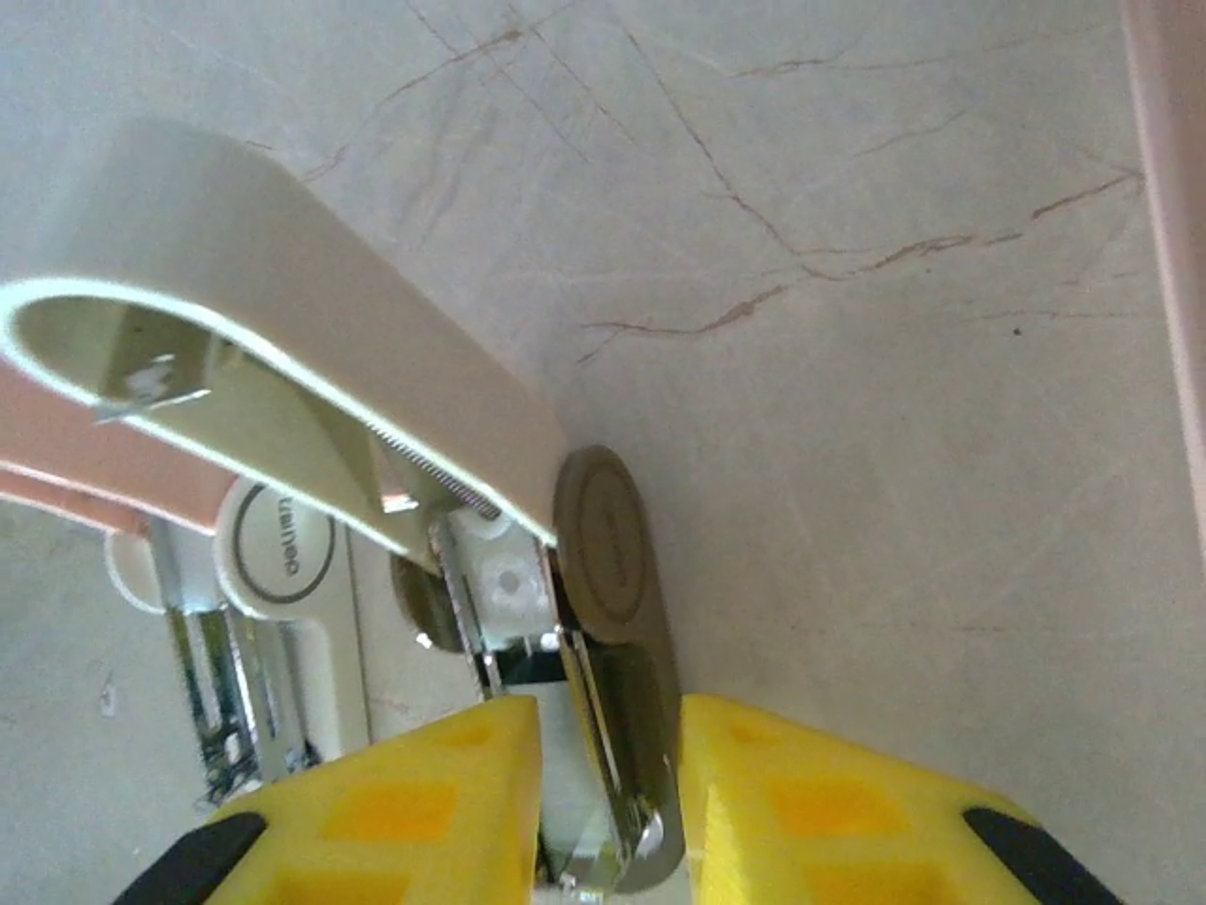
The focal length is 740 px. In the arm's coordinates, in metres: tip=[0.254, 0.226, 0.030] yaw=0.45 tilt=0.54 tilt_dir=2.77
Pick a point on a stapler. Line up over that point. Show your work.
Stapler: pixel (191, 300)
Going straight down, the gripper lands at: (616, 722)
Gap right in the image ≈ -0.009 m
Gap up in the image ≈ 0.049 m
Image right, in the arm's axes = (cos(yaw), sin(yaw)) = (cos(0.45), sin(0.45)) = (0.900, 0.435)
Image up, in the arm's axes = (-sin(yaw), cos(yaw)) = (-0.435, 0.900)
Move = gap right × image right + gap up × image up = -0.009 × (0.900, 0.435) + 0.049 × (-0.435, 0.900) = (-0.029, 0.040) m
Goal = tip + move = (0.254, 0.226) + (-0.029, 0.040) = (0.225, 0.266) m
Distance to move = √((-0.029)² + 0.040²) = 0.049 m
Lined up to begin with (within 0.02 m)? 0.049 ≥ 0.02, so no
